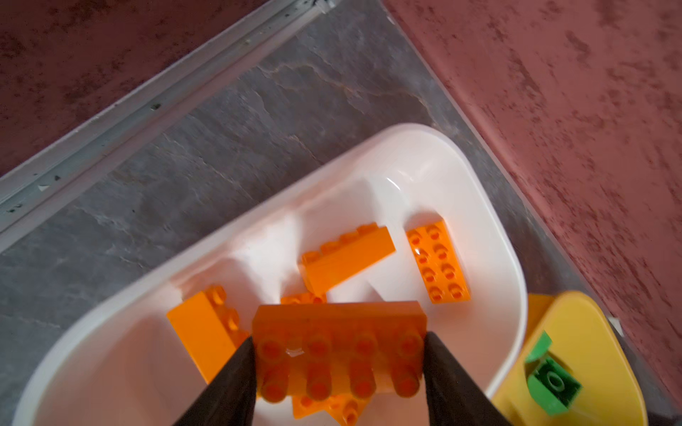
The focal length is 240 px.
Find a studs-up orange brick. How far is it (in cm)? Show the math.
Position in the image: (434, 253)
Opposite edges: (424, 226), (452, 302)
Apparent size = sqrt((452 - 424)^2 + (302 - 226)^2) = 81 px
Actual size ≈ 6.3 cm
Depth = focal length * actual size / apparent size = 240 * 6.3 / 81 = 18.7 cm
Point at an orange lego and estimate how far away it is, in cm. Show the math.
Position in the image: (328, 267)
Opposite edges: (303, 279), (390, 236)
Apparent size = sqrt((390 - 303)^2 + (279 - 236)^2) = 97 px
Actual size ≈ 6.6 cm
Depth = focal length * actual size / apparent size = 240 * 6.6 / 97 = 16.3 cm
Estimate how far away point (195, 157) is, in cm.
16.3
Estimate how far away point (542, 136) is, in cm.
25.0
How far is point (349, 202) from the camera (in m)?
0.195
